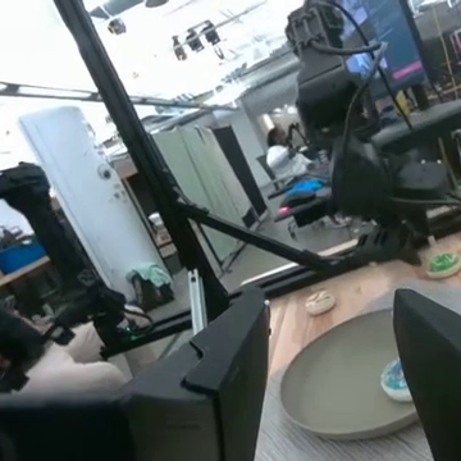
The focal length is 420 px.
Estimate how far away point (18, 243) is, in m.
3.338
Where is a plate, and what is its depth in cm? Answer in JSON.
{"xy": [337, 404], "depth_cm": 41.1}
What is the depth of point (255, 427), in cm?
8.7
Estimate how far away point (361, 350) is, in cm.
47.9
